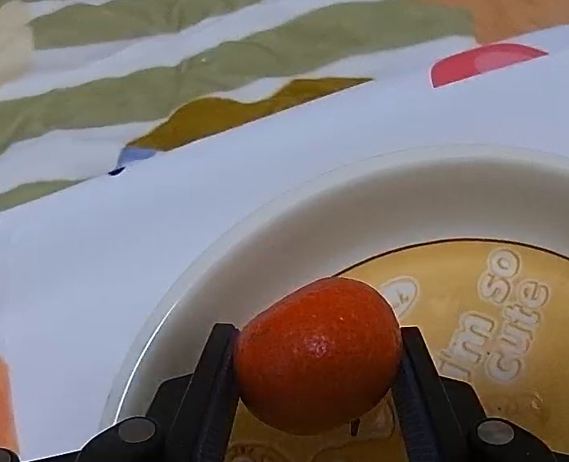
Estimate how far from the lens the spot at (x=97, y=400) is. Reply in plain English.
Judging by eye, the spot at (x=97, y=400) is 14.8 cm from the camera.

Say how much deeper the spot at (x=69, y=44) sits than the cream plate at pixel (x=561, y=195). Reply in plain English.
The extra depth of the spot at (x=69, y=44) over the cream plate at pixel (x=561, y=195) is 37.3 cm.

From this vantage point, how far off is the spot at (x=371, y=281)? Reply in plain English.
The spot at (x=371, y=281) lies at roughly 14.8 cm from the camera.

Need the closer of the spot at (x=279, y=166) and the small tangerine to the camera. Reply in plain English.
The spot at (x=279, y=166) and the small tangerine differ in depth, and the closer of them is the small tangerine.

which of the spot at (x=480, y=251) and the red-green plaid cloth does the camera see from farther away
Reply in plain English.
I can't see the red-green plaid cloth here.

